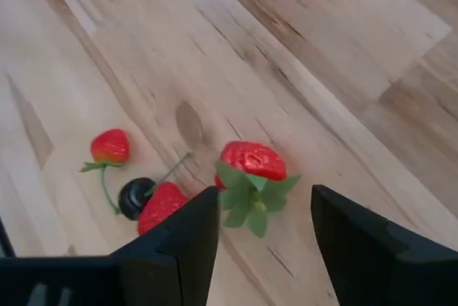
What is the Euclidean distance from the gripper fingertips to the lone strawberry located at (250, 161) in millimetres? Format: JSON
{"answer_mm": 16}
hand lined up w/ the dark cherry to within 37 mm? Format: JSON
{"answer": false}
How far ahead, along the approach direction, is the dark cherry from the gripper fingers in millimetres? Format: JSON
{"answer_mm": 45}
